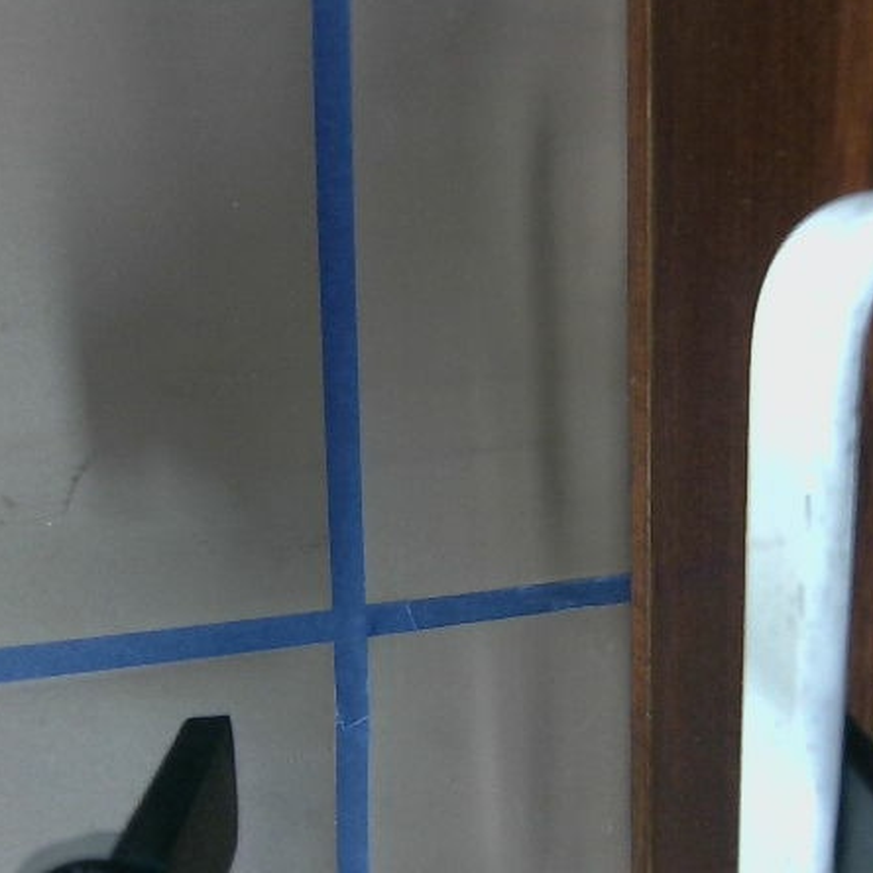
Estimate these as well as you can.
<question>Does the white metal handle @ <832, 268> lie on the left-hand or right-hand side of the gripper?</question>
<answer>right</answer>
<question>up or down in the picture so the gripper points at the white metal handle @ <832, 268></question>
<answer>up</answer>
